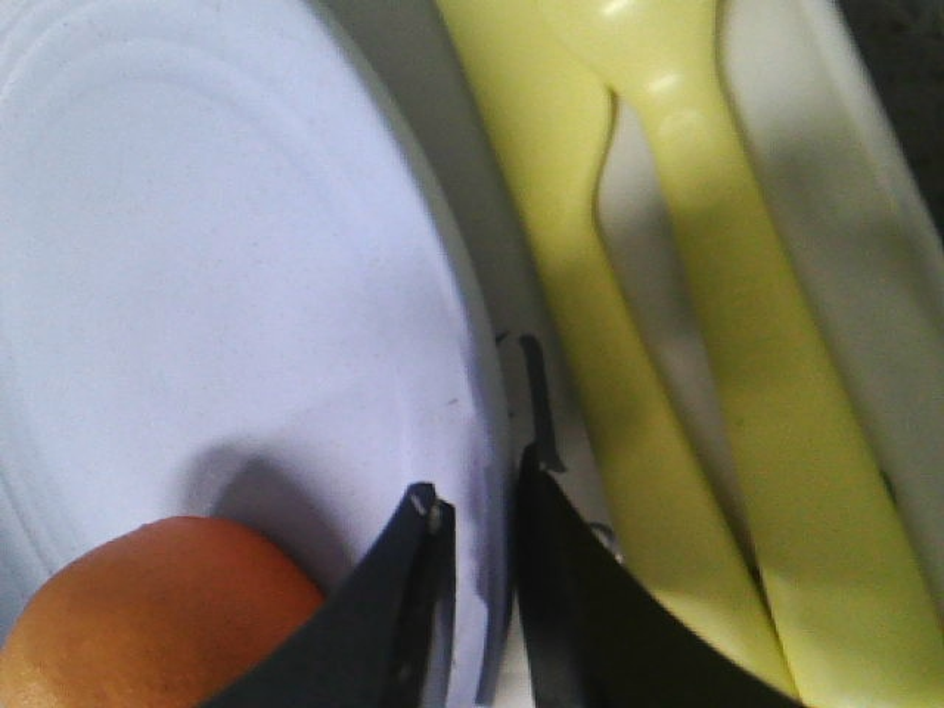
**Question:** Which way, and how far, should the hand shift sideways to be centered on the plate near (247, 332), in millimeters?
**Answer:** For the plate near (247, 332): 52 mm to the left.

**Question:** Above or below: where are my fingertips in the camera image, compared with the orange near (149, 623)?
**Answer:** The fingertips appear above the orange near (149, 623) in the camera image.

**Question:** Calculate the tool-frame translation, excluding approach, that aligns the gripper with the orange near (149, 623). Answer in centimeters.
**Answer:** The in-plane displacement from the gripper axis to the orange near (149, 623) amounts to 6.0 cm to the left and 2.3 cm down.

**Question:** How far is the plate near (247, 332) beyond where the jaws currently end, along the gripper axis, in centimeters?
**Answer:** Something like 5.2 cm.

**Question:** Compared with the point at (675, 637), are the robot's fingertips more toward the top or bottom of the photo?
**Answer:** The robot's fingertips are nearer the top of the photo than the point at (675, 637).

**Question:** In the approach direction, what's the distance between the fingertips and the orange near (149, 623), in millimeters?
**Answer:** About 6 mm.

